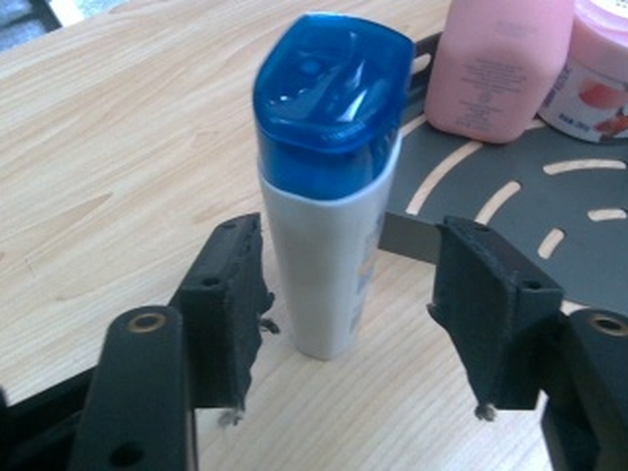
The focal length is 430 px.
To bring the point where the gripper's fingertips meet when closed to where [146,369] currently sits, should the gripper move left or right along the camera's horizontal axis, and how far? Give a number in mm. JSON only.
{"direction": "left", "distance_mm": 33}

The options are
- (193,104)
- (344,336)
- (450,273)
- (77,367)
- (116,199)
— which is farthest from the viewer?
(193,104)

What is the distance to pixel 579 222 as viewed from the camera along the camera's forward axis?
26.2 centimetres

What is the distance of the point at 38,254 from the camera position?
261 millimetres

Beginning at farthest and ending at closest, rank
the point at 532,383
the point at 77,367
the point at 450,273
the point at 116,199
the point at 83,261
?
1. the point at 116,199
2. the point at 83,261
3. the point at 77,367
4. the point at 450,273
5. the point at 532,383

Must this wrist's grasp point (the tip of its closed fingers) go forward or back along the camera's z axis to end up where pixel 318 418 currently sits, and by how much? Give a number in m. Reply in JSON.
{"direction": "forward", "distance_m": 0.098}

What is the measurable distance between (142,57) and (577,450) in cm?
38.3

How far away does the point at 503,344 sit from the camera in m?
0.08

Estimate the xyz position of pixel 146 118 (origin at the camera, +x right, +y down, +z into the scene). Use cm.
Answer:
(-12.5, -8.7, 31.5)

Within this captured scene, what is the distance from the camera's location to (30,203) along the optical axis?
280mm

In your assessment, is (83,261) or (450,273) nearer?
(450,273)

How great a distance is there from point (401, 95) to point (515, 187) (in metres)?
0.21

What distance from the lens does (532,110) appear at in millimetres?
259

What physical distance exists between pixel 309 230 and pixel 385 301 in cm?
14.1

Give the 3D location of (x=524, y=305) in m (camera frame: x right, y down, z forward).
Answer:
(0.037, 0.012, 0.075)

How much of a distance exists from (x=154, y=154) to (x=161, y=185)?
3.0 cm

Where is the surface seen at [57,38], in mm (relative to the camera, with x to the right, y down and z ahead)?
(-221, -171, 364)

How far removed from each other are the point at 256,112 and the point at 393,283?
0.571ft

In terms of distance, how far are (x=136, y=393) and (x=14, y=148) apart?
32.4 cm

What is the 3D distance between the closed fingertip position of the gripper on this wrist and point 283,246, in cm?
1.8

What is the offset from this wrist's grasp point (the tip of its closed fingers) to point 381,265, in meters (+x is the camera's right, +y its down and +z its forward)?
(0.031, 0.010, 0.139)

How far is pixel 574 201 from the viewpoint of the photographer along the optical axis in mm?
270

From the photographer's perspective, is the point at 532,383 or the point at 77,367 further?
the point at 77,367

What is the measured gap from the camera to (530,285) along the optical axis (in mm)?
77

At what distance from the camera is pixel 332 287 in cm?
14.4

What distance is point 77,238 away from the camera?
26.6 centimetres
